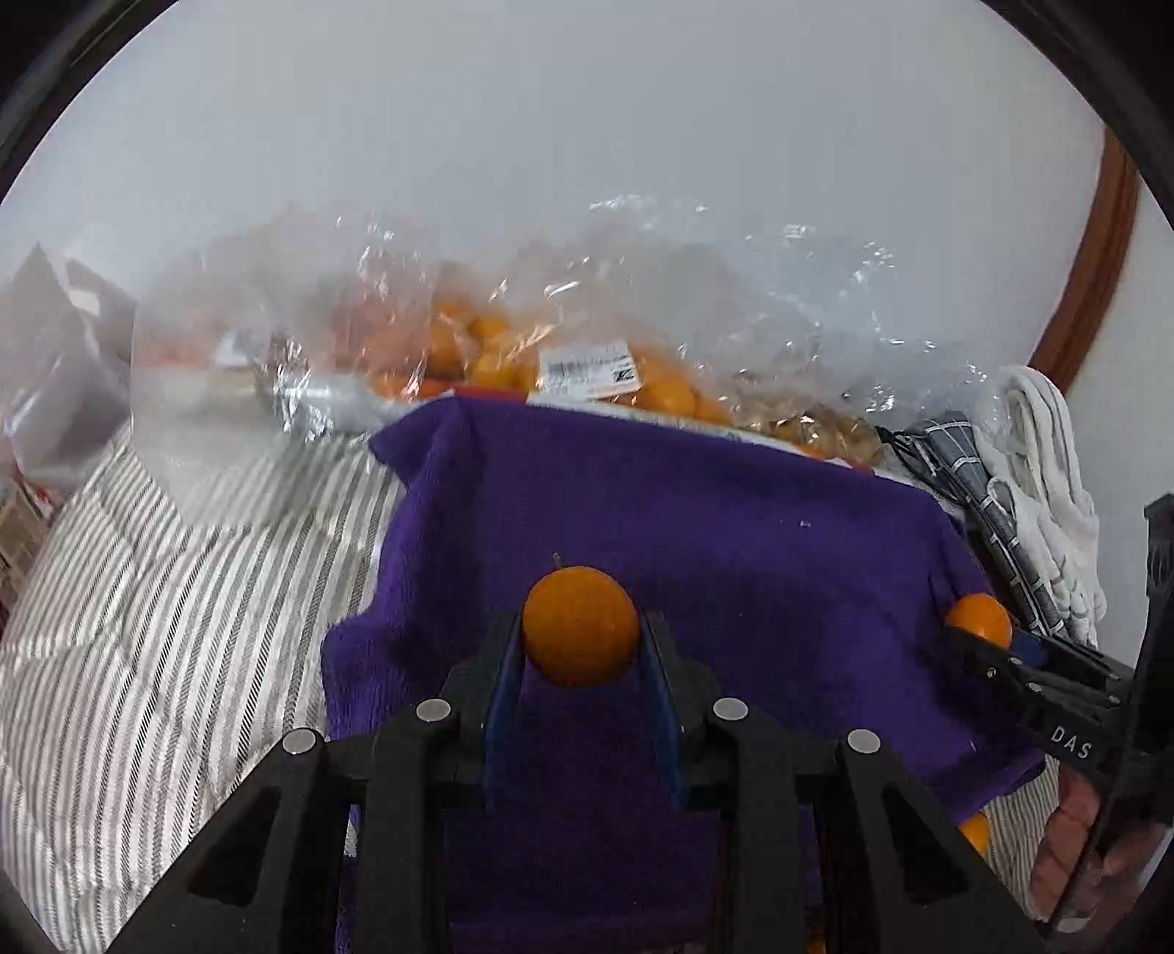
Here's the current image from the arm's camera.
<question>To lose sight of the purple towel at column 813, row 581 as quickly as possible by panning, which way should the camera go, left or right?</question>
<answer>Left</answer>
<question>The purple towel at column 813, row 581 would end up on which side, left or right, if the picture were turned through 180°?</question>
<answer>Left</answer>
